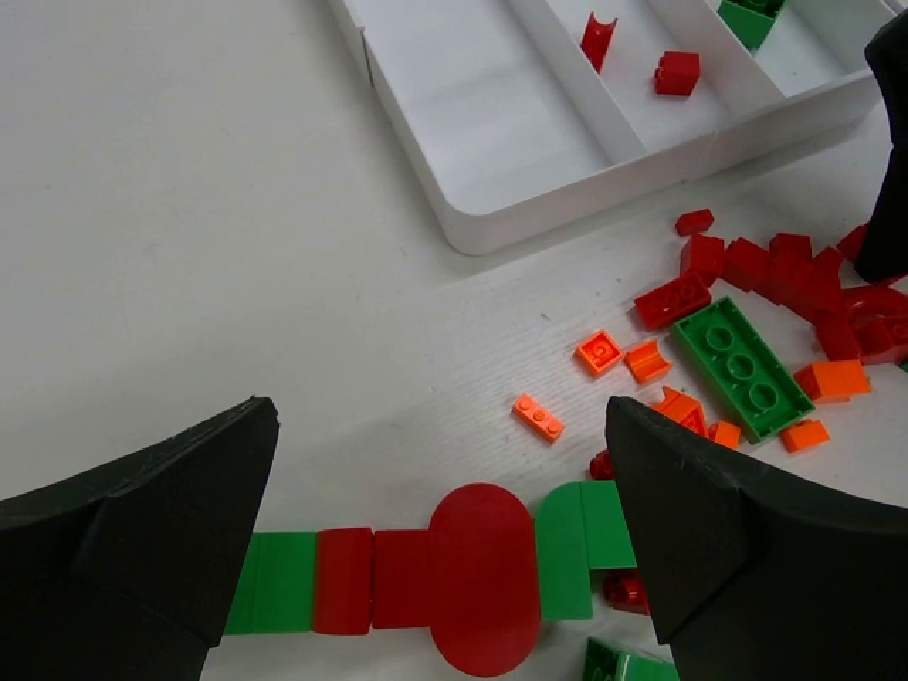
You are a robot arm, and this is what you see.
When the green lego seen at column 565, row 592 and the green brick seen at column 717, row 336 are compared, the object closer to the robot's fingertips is the green lego.
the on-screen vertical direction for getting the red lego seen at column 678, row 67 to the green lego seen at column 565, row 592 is down
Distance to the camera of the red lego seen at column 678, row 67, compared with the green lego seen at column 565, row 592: farther.
